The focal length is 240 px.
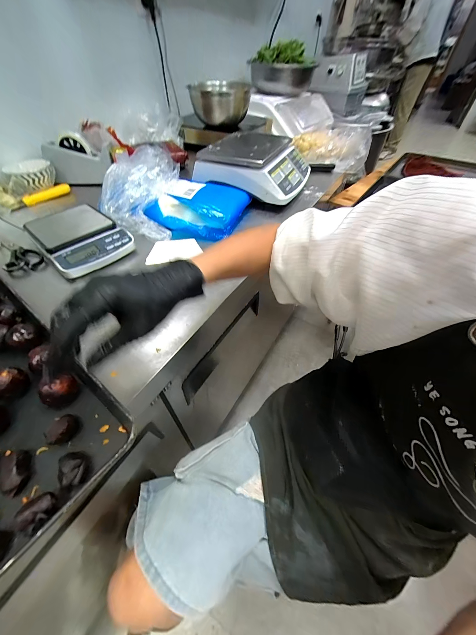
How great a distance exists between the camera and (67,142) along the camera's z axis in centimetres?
72.1

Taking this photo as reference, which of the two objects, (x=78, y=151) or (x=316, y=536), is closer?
(x=316, y=536)

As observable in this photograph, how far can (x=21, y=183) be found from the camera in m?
0.658

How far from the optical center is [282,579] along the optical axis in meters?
0.361

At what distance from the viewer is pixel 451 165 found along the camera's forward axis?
106.4 centimetres

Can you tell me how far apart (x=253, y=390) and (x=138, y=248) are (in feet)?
2.702

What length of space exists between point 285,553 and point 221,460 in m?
0.155

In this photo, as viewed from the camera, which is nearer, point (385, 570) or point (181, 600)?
point (181, 600)

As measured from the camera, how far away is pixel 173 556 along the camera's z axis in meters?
0.327

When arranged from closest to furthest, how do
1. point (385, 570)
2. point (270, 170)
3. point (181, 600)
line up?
point (181, 600) → point (385, 570) → point (270, 170)

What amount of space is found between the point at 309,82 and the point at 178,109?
0.652m

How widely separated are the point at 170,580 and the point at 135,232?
0.615 metres

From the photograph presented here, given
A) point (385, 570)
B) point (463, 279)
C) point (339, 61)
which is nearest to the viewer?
point (463, 279)

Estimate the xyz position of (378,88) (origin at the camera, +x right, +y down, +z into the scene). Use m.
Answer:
(0.860, -1.398, 1.471)

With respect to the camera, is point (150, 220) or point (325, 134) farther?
point (325, 134)

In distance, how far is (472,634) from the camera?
0.907 feet

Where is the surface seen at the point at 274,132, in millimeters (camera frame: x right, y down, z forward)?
(175, -888, 1154)

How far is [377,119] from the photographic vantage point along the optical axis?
1459mm

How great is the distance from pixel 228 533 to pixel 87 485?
0.775 feet

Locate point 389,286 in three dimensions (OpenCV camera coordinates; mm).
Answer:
(146, -30, 232)

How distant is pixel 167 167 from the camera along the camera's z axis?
599 mm

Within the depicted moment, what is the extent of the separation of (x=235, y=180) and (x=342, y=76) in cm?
120.4

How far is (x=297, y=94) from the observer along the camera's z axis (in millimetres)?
1179
